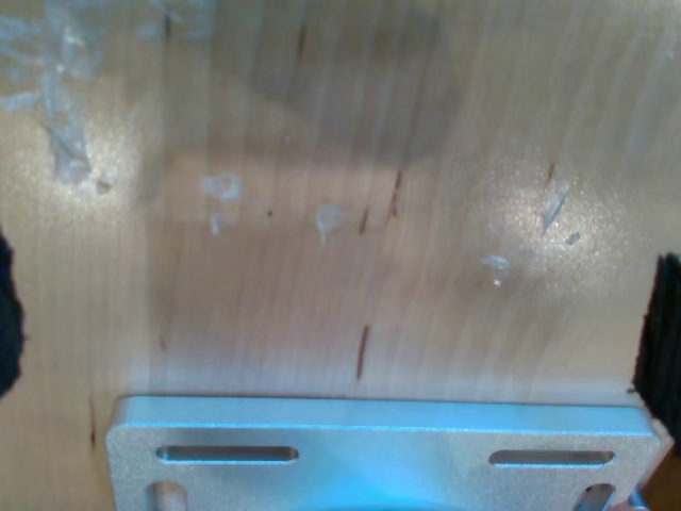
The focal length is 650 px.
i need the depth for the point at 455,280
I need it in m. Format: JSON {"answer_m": 0.117}
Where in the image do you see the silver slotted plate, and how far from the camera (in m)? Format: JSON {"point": [374, 452], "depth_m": 0.138}
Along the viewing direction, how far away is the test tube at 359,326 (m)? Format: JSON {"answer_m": null}
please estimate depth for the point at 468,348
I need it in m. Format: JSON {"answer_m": 0.128}
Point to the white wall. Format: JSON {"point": null}
